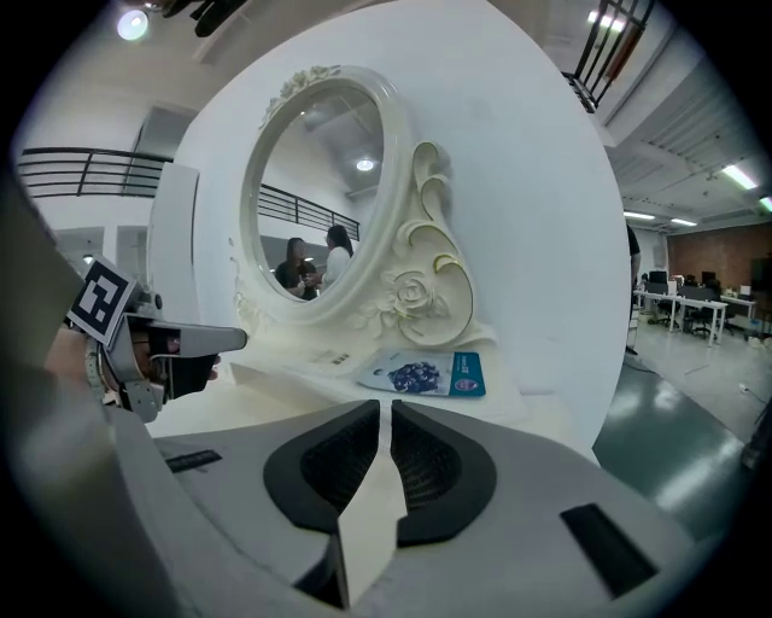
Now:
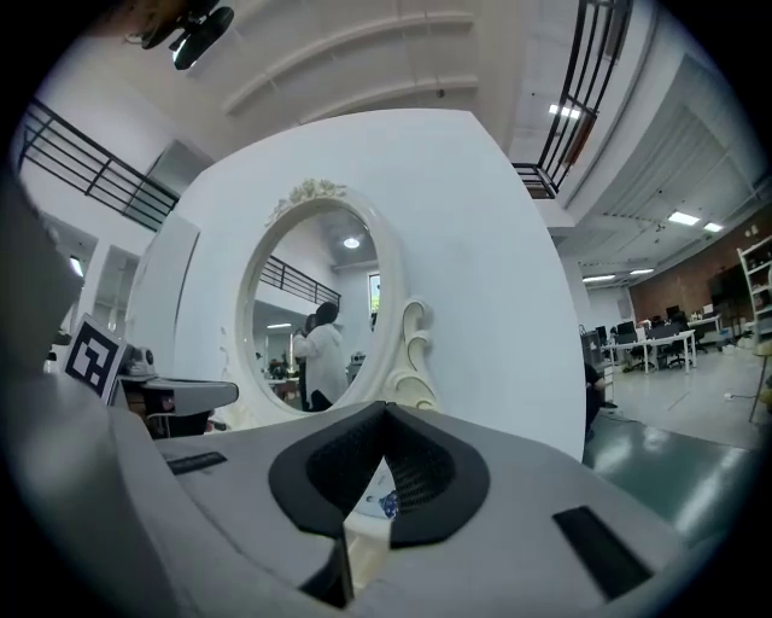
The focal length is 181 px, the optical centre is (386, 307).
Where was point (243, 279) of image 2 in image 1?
[243, 186]
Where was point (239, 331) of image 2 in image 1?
[245, 238]
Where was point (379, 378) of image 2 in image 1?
[386, 238]
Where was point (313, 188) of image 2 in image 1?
[304, 78]
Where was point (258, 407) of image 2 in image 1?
[273, 305]
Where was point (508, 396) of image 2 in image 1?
[546, 265]
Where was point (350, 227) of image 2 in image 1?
[348, 102]
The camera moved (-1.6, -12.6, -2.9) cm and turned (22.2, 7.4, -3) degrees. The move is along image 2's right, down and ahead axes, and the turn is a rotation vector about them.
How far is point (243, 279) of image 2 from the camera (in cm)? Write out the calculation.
In image 1: (243, 186)
Lens distortion: too large to triangulate
Depth by eye ≈ 47.8 cm
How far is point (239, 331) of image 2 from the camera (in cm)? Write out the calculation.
In image 1: (245, 238)
Lens distortion: too large to triangulate
Depth by eye ≈ 45.0 cm
